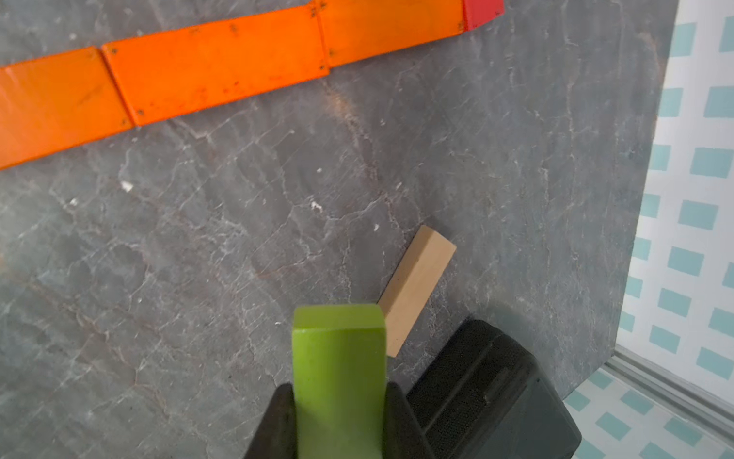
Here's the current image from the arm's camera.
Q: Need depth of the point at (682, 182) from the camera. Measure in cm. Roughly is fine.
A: Estimated at 43 centimetres.
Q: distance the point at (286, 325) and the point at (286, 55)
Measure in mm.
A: Roughly 146 millimetres in a straight line.
